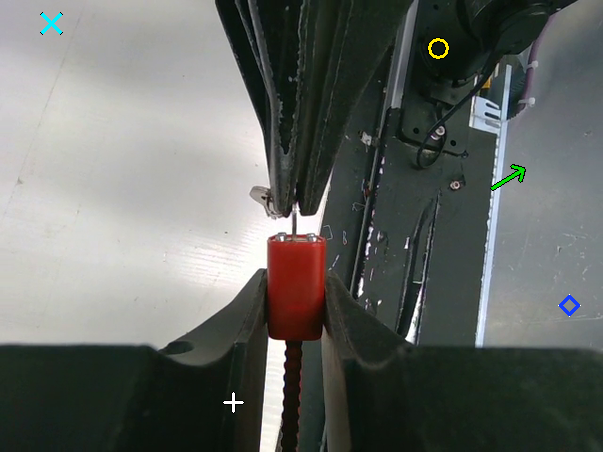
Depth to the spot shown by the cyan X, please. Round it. approx. 30 cm
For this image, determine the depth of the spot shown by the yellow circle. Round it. approx. 34 cm
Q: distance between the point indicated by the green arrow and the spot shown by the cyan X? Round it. approx. 45 cm
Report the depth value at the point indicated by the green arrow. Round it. approx. 38 cm
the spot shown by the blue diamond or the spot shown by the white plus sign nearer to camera the spot shown by the white plus sign
